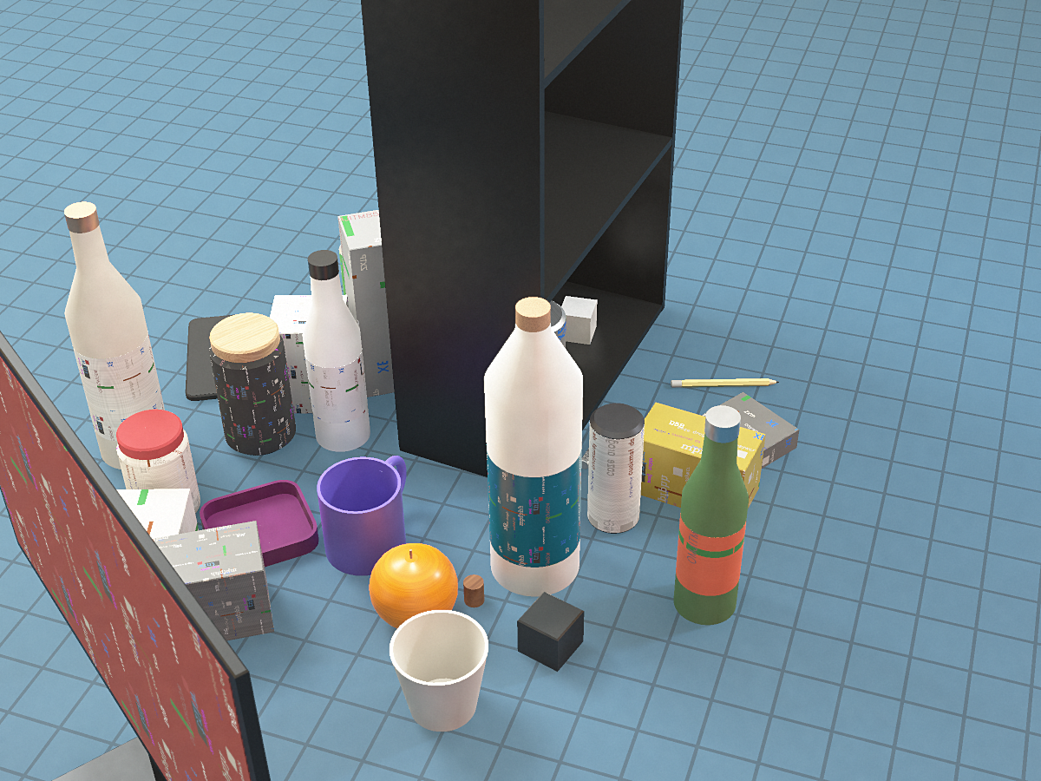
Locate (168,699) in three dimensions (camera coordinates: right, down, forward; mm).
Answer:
(-223, 196, 902)

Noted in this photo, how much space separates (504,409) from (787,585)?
1.161ft

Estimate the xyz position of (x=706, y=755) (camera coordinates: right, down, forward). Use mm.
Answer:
(161, 315, 1230)

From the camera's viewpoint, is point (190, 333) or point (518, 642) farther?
point (190, 333)

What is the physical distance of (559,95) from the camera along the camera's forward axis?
162.9 centimetres

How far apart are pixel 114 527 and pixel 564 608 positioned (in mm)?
561

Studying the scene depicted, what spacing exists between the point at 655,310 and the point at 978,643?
23.13 inches

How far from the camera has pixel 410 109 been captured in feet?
4.18

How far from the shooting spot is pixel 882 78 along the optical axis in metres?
2.23

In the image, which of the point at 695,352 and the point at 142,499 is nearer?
the point at 142,499

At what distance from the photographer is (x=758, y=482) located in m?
1.48

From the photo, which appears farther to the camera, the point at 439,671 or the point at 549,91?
the point at 549,91

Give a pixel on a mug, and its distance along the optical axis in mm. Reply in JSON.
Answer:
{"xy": [365, 529], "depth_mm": 1364}

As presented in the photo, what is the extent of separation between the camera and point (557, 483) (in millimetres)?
1293

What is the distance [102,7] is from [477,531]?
1475 millimetres

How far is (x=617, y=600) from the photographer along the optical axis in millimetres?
1373

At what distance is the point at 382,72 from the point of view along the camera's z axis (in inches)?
49.73

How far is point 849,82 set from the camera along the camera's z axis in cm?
222.1

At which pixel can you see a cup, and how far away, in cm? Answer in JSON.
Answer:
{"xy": [440, 659], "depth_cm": 128.4}
